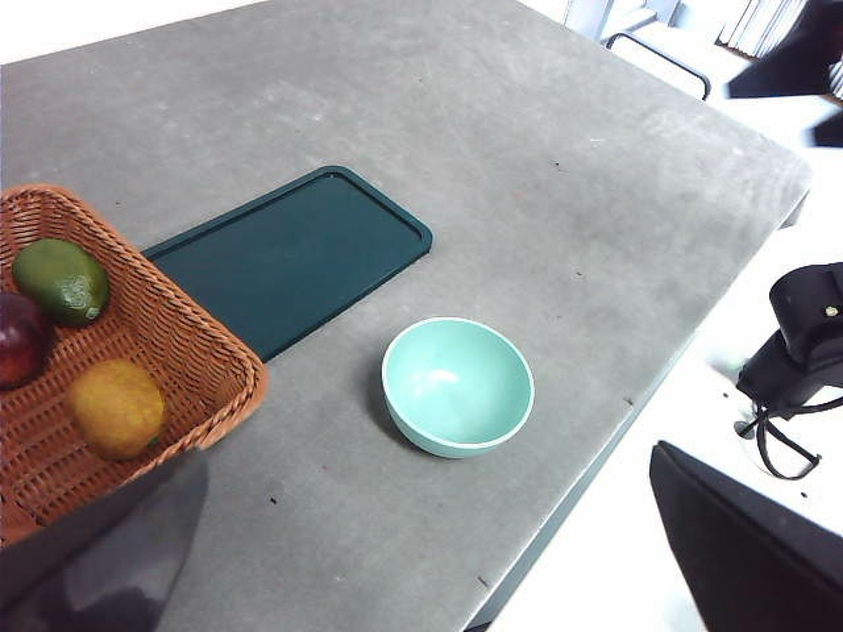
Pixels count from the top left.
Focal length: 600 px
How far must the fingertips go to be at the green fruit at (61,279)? 0.427 m
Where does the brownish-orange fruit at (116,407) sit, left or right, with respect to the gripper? Left
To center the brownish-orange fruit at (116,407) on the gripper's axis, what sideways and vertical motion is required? Left: 0.207 m, down: 0.123 m
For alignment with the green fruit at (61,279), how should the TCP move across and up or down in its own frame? Left: 0.275 m, down: 0.059 m
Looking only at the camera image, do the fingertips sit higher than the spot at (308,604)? Yes
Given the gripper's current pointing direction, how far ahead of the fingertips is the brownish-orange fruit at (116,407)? 0.243 m
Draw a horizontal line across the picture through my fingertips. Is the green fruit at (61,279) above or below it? Above
